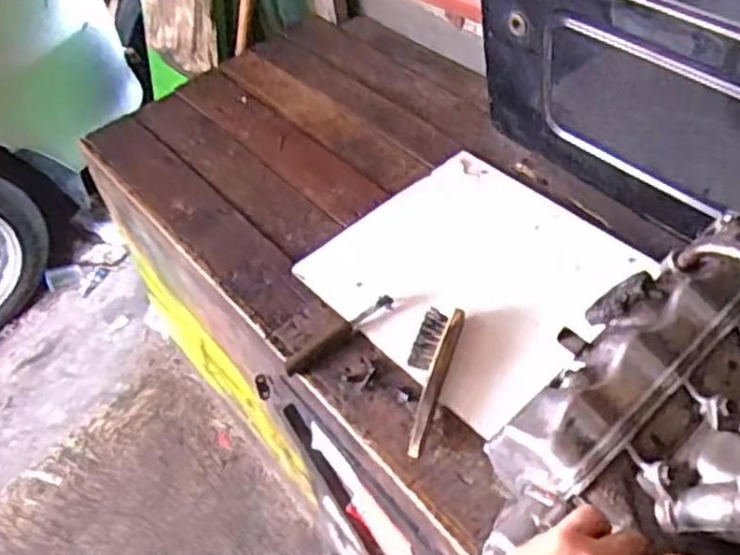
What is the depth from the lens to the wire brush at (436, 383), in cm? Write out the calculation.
Edges: (458, 308), (409, 457)
Actual span across the line of sight ≈ 19.5 cm
Span in the image = √((458 − 409)² + (457 − 308)²) = 157 px
Focal length ≈ 750 px
Distance from the camera = focal length × actual span / span in the image = 750 × 19.5 / 157 = 93.2 cm
